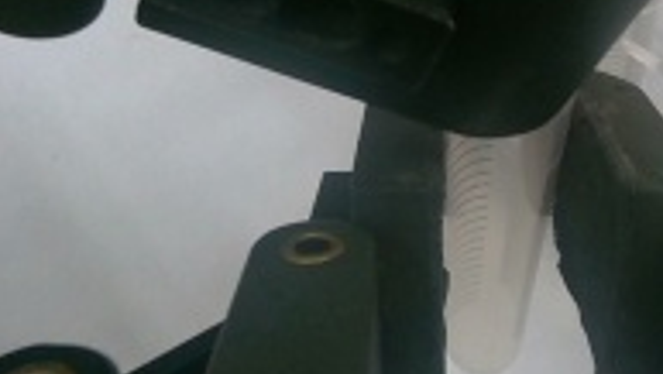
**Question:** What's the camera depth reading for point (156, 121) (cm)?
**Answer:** 26.3 cm

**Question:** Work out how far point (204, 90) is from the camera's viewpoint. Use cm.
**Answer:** 26.7 cm

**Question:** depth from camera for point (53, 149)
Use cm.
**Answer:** 26.4 cm

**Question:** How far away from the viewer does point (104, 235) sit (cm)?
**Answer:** 24.2 cm

